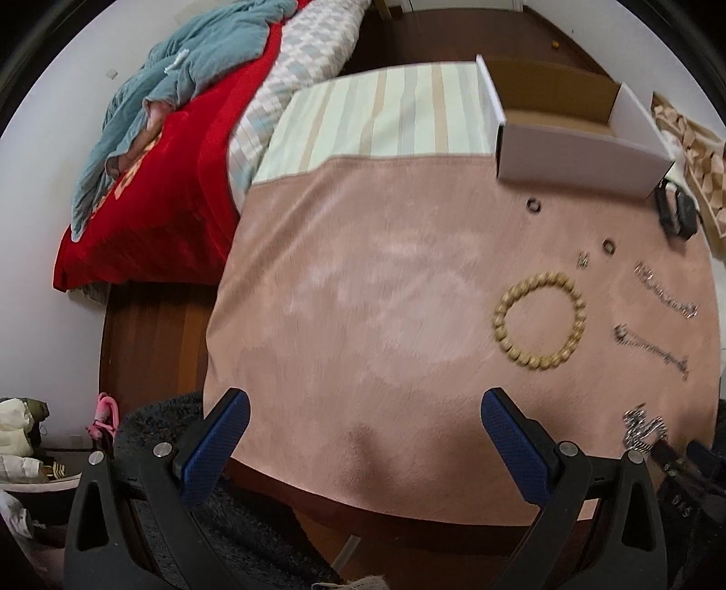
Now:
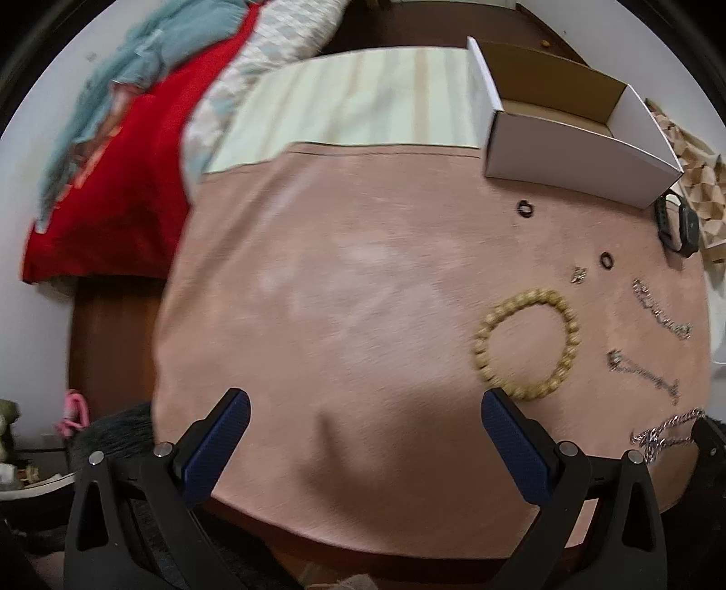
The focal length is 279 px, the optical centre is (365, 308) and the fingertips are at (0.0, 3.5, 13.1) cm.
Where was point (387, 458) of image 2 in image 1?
[421, 424]
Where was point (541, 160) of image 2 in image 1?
[543, 163]
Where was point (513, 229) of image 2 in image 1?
[524, 224]
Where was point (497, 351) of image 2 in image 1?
[513, 326]
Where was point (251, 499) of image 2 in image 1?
[295, 471]
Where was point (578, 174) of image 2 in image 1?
[579, 172]
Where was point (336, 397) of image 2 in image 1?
[378, 369]
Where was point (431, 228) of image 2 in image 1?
[454, 225]
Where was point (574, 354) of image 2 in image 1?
[582, 328]
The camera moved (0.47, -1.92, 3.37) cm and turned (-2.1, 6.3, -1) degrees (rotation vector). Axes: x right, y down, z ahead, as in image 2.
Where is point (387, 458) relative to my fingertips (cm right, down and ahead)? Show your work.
Match in image 1: (421, 424)
Lens distortion: too large to triangulate
Depth ≈ 16.1 cm
Right of the camera ≈ 1.4 cm
Down from the camera ≈ 9.7 cm
Offset = (right, down, depth) - fingertips = (1.4, 9.7, 16.1) - (0.0, 3.5, 13.1) = (1.4, 6.2, 3.0) cm
Is that point where the fingertips would close? no
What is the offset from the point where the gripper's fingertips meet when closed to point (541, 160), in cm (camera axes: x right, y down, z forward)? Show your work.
Match in image 1: (543, 163)
Lens distortion: too large to triangulate
Depth ≈ 14.9 cm
Right of the camera ≈ 12.6 cm
Down from the camera ≈ -10.5 cm
Offset = (right, down, depth) - fingertips = (12.6, -10.5, 14.9) - (0.0, 3.5, 13.1) = (12.6, -14.0, 1.8) cm
Is that point where the fingertips would close? no
